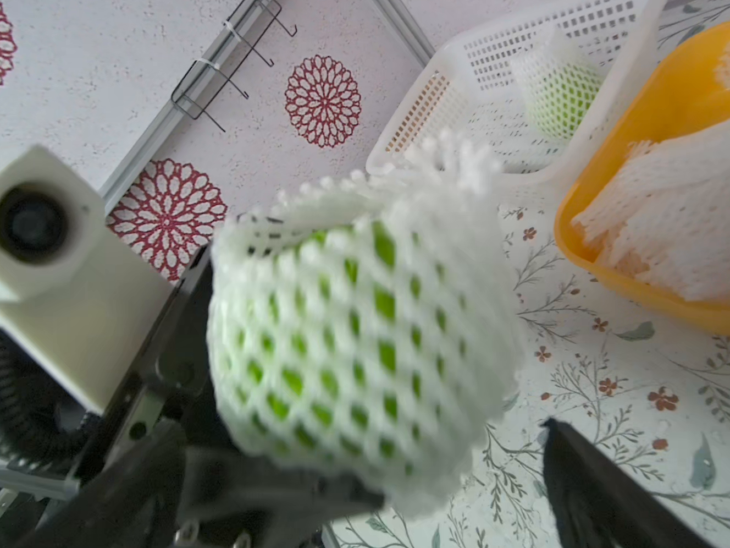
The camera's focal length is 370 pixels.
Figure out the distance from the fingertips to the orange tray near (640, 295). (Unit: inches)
Around 10.3in, I'd say.
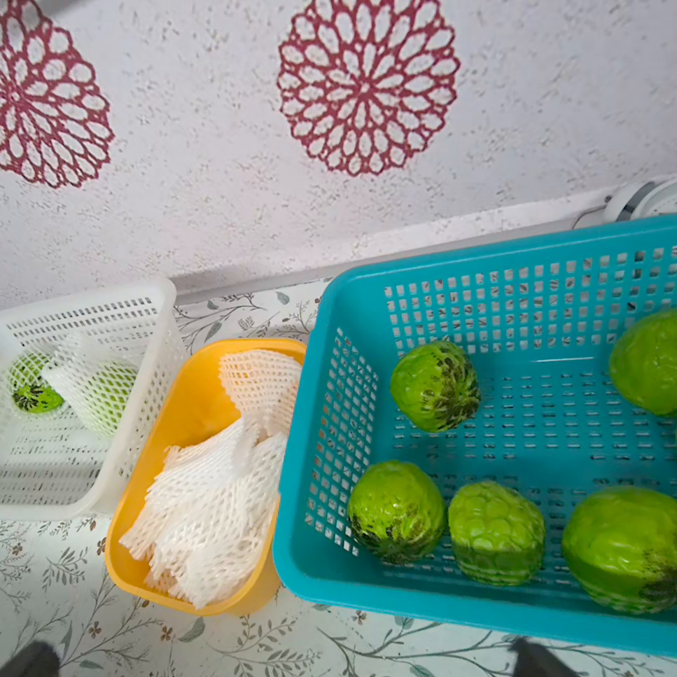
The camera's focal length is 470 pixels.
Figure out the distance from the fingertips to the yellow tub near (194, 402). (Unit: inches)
Around 16.9in, I'd say.
